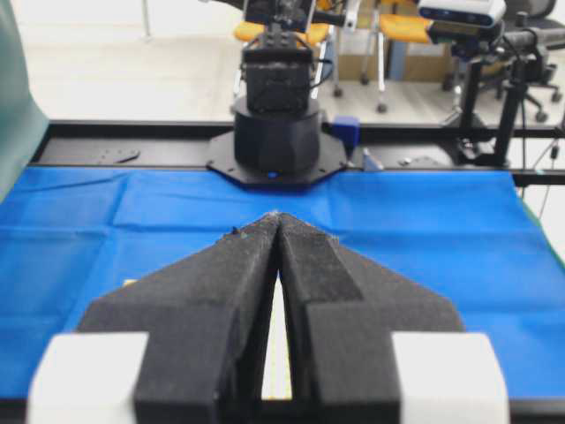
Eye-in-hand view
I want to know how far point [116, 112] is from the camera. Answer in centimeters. 278.0
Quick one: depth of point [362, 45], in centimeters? 303.1
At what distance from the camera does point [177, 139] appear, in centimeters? 79.2
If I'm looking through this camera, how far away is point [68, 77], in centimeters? 324.3
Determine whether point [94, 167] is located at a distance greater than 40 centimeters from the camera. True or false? True.
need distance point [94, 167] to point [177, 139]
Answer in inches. 5.1
